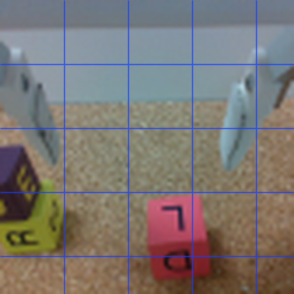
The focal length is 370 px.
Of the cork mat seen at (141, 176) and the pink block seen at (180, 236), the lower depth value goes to the pink block.
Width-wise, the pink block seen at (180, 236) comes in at 31 millimeters.
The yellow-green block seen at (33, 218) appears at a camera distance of 232 millimeters.
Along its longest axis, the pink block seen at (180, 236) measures 45 millimeters.
